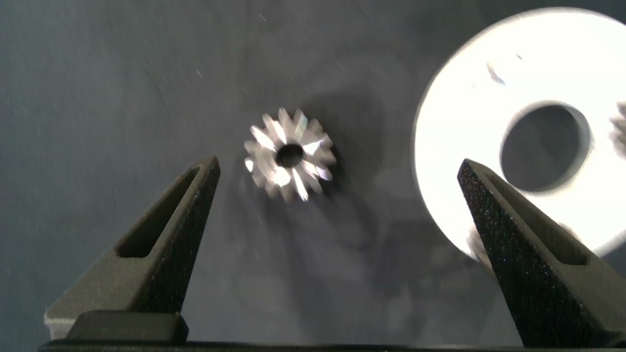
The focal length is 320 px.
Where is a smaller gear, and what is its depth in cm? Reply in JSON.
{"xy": [290, 159], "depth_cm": 16.1}
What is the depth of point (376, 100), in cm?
17.6
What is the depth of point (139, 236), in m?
0.085
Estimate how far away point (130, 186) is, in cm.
18.4
